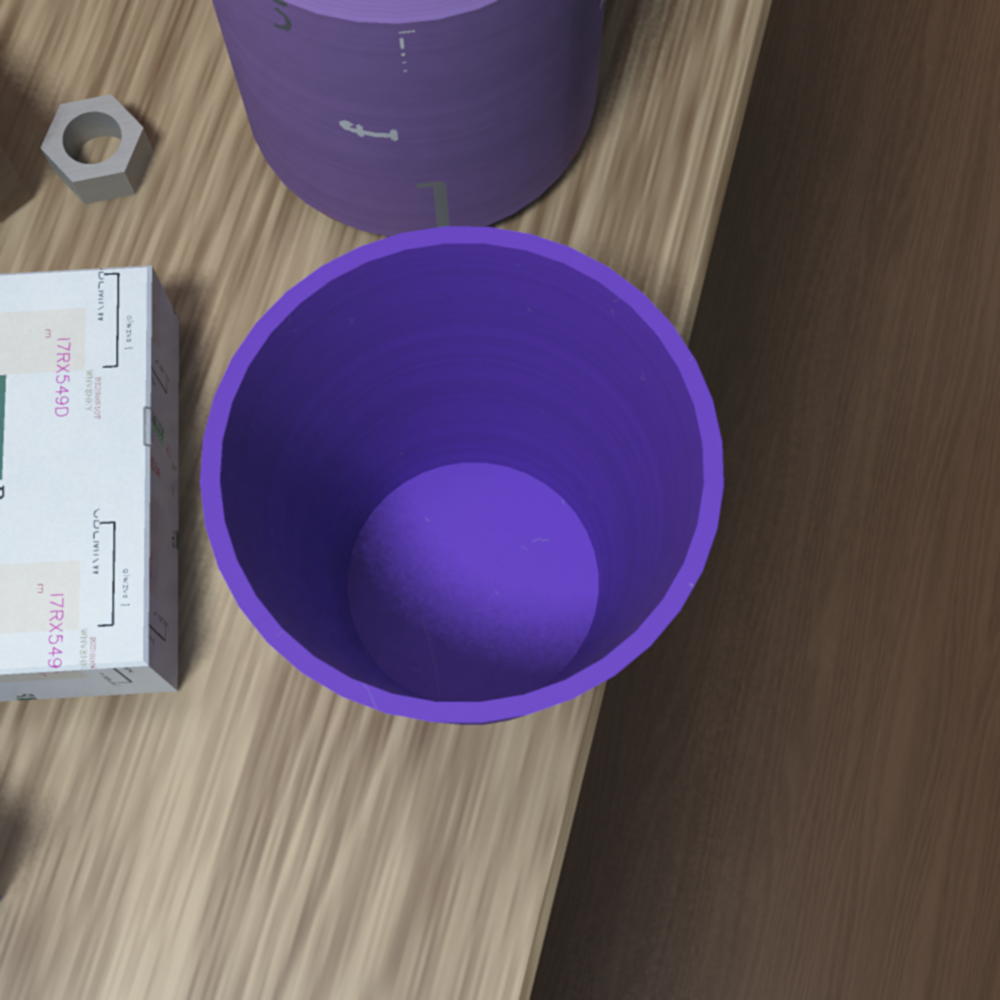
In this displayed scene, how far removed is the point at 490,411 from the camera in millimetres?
297

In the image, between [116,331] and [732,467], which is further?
[732,467]

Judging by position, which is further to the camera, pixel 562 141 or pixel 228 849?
pixel 562 141

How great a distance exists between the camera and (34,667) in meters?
0.281

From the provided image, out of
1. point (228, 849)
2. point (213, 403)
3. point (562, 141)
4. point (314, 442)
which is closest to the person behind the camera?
point (213, 403)

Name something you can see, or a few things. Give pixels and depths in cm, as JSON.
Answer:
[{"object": "cup", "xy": [461, 474], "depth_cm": 31.6}]

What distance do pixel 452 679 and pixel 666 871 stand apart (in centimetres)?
69.2

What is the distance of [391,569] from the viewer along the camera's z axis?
31.0 centimetres

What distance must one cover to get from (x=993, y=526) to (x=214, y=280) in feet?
2.599

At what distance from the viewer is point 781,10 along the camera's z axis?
44.83 inches

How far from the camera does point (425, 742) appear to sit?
0.304 m

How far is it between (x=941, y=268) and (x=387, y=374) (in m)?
0.874

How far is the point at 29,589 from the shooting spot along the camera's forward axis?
0.285 m

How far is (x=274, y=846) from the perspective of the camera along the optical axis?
0.298 m

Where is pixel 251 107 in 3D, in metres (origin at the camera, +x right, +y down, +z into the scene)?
(-0.050, -0.079, 0.313)

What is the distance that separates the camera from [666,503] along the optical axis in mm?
258

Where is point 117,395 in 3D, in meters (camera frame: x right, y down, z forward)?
(-0.073, -0.020, 0.296)

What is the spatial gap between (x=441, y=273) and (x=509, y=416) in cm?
4.8
